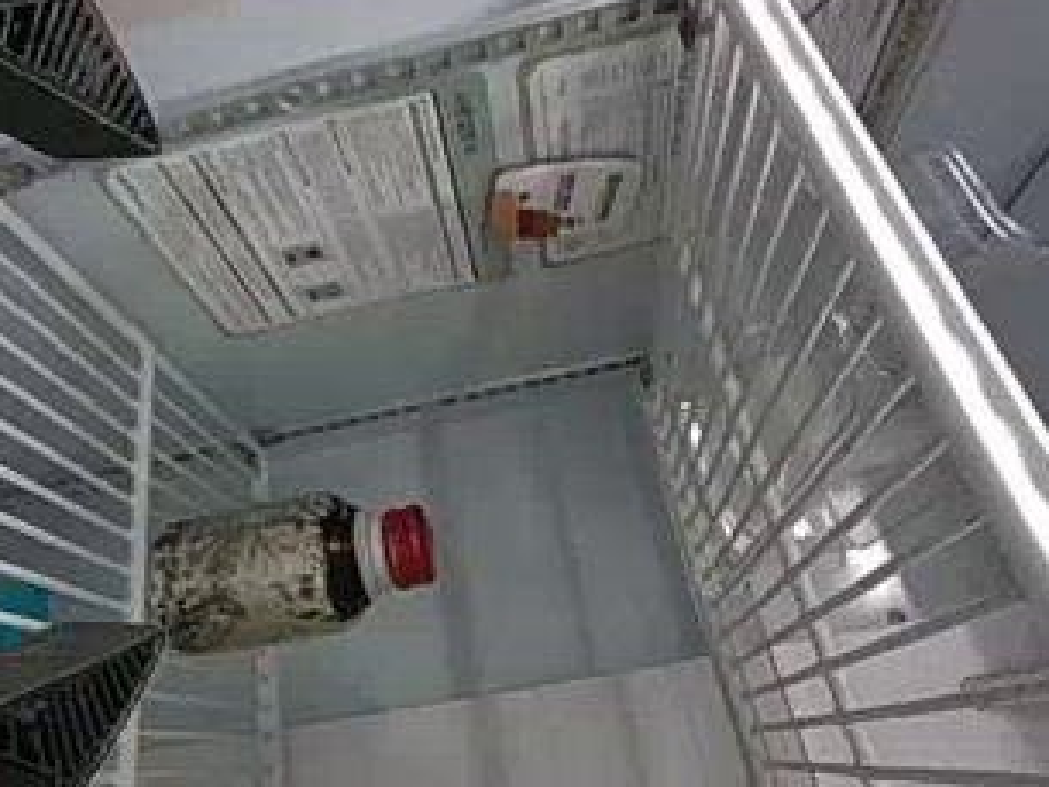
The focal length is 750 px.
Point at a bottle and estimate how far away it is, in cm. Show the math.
Location: (269, 572)
Endpoints: (152, 593), (430, 546)
Size in pixels = sqrt((430 - 152)**2 + (593 - 546)**2) = 282 px
Actual size ~ 12.8 cm
Depth = focal length * actual size / size in pixels = 750 * 12.8 / 282 = 34.0 cm
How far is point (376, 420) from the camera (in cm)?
52.7
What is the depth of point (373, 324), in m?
0.43
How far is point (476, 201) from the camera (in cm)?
34.8
